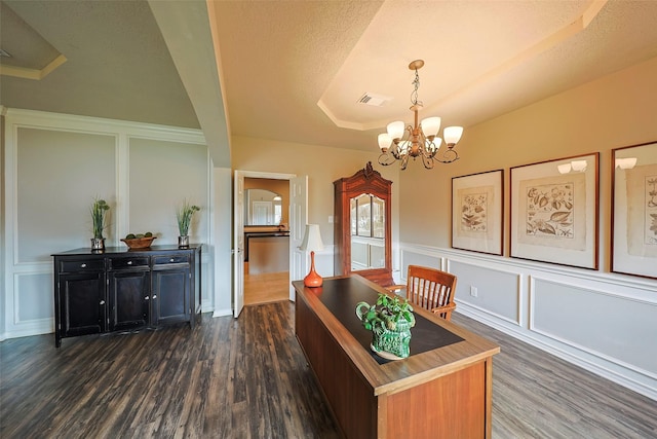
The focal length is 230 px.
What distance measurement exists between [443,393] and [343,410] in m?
0.58

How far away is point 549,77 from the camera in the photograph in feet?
6.80

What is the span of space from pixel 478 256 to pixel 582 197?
1.21 meters

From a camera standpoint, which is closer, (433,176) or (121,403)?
(121,403)

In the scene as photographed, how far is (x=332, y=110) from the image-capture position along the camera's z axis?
2902 millimetres

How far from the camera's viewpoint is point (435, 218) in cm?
375

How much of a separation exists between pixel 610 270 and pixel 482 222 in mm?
1186

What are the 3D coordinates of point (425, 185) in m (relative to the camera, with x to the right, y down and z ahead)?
(1.64, -0.57, 3.93)

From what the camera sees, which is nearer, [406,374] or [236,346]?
[406,374]

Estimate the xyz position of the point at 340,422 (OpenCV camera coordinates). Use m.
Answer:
(0.07, 1.18, 1.36)

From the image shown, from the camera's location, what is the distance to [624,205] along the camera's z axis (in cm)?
195

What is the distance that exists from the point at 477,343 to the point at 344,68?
2.25 metres

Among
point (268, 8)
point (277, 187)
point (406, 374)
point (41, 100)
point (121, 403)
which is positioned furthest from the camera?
point (277, 187)

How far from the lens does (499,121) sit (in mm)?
2887

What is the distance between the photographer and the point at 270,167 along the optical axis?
3.69 metres

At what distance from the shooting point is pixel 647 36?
1.60m

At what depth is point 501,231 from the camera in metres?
2.86

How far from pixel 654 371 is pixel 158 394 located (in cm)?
384

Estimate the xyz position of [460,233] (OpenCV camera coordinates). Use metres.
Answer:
(1.89, 0.21, 3.35)

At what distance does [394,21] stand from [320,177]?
260cm

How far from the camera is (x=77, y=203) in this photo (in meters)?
2.86

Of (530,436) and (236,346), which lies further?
(236,346)

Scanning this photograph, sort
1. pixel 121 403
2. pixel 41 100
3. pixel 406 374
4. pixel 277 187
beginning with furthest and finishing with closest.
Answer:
1. pixel 277 187
2. pixel 41 100
3. pixel 121 403
4. pixel 406 374
